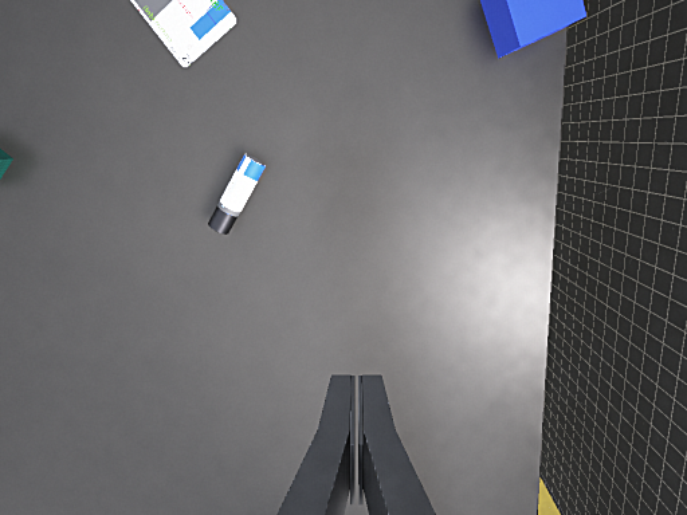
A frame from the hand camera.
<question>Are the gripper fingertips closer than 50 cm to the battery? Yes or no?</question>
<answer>Yes.</answer>
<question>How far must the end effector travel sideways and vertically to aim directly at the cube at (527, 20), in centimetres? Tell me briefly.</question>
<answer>Go 10.8 cm to the right and 14.5 cm up.</answer>
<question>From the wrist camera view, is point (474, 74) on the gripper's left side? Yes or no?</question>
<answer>No.</answer>
